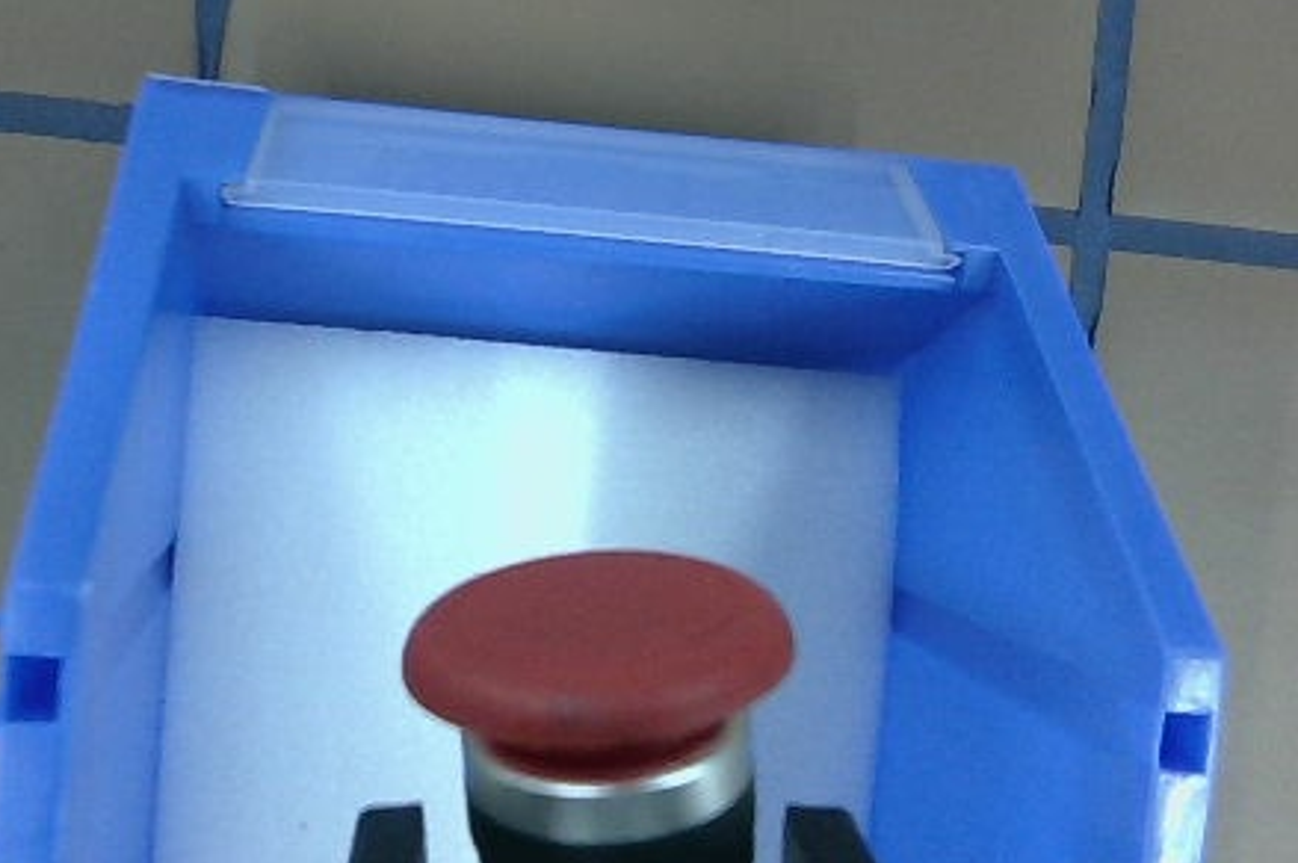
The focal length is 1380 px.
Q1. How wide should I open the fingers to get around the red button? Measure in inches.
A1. 1.6 inches.

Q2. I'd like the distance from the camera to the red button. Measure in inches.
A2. 5.5 inches.

